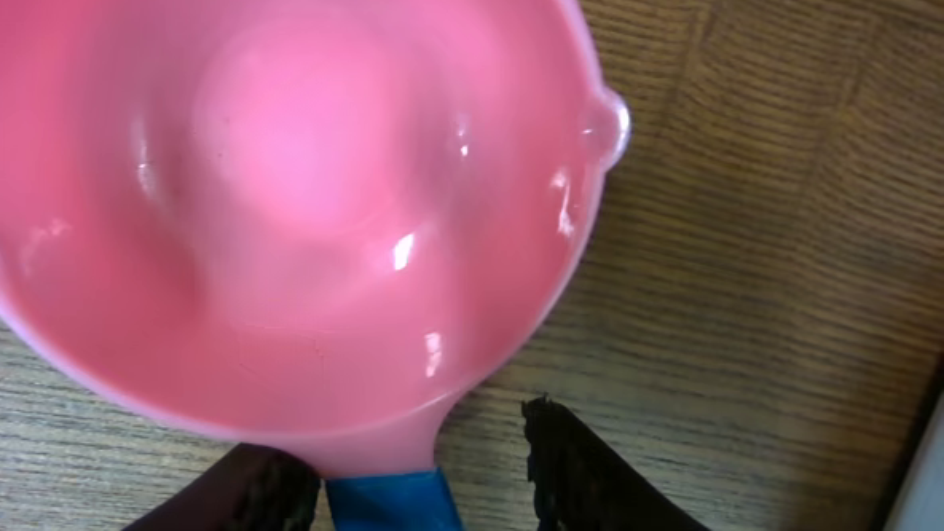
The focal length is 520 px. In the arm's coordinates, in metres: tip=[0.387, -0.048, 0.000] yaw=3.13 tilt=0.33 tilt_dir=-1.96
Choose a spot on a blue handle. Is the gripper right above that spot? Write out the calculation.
Blue handle: pixel (389, 504)
Spot straight below the gripper: (429, 429)
Gap right in the picture: about -0.008 m
Gap up in the picture: about -0.004 m
Picture right, in the arm's axes = (cos(yaw), sin(yaw)) = (cos(3.13), sin(3.13)) = (-1.000, 0.012)
Picture up, in the arm's axes = (-sin(yaw), cos(yaw)) = (-0.012, -1.000)
Move = gap right * picture right + gap up * picture up = -0.008 * (-1.000, 0.012) + (-0.004) * (-0.012, -1.000) = (0.008, 0.004) m
New position = tip + move = (0.387, -0.048) + (0.008, 0.004) = (0.395, -0.044) m
Length of the move = sqrt(0.008^2 + 0.004^2) = 0.009 m
Lined up (within 0.02 m)? 0.009 < 0.02, so yes
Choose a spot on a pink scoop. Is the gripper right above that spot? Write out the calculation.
Pink scoop: pixel (259, 180)
Spot straight below the gripper: (429, 429)
Gap right in the picture: about -0.029 m
Gap up in the picture: about 0.046 m
Picture right, in the arm's axes = (cos(yaw), sin(yaw)) = (cos(3.13), sin(3.13)) = (-1.000, 0.012)
Picture up, in the arm's axes = (-sin(yaw), cos(yaw)) = (-0.012, -1.000)
Move = gap right * picture right + gap up * picture up = -0.029 * (-1.000, 0.012) + 0.046 * (-0.012, -1.000) = (0.028, -0.046) m
New position = tip + move = (0.387, -0.048) + (0.028, -0.046) = (0.415, -0.094) m
Length of the move = sqrt(0.028^2 + (-0.046)^2) = 0.054 m
Lined up (within 0.02 m)? 0.054 >= 0.02, so no
